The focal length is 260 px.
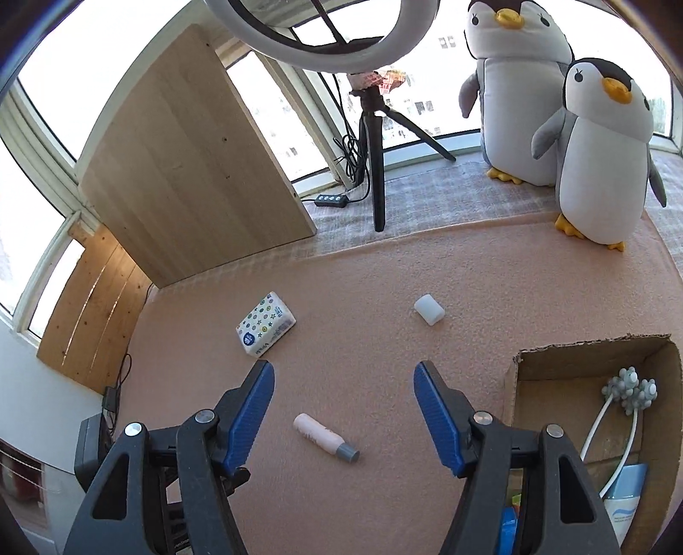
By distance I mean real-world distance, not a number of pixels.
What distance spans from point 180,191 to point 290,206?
0.222m

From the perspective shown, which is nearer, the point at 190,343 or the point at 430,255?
the point at 430,255

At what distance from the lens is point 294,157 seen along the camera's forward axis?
468 mm

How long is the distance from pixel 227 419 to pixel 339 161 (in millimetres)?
429

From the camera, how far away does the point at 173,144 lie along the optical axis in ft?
1.033

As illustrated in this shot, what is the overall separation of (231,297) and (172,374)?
0.194 metres

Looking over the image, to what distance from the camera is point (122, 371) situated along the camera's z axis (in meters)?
0.520

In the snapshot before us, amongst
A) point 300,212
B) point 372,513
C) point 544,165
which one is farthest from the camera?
point 300,212

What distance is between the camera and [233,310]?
41.4 centimetres

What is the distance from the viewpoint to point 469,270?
0.267 m

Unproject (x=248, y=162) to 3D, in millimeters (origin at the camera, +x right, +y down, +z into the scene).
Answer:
(-140, -198, 336)

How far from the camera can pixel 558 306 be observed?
197 millimetres

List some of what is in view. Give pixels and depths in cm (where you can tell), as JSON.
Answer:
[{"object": "white massager", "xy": [628, 391]}, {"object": "wooden board", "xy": [188, 162], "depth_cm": 34.2}, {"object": "bottle", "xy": [325, 438], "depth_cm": 22.0}, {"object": "ring-light tripod", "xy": [376, 171]}]

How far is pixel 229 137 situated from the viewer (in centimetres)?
30.7

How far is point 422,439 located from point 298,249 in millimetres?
333

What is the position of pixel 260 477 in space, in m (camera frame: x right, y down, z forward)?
(-0.094, 0.207, 0.237)

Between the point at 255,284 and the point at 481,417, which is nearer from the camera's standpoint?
the point at 481,417

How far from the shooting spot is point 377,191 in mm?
334
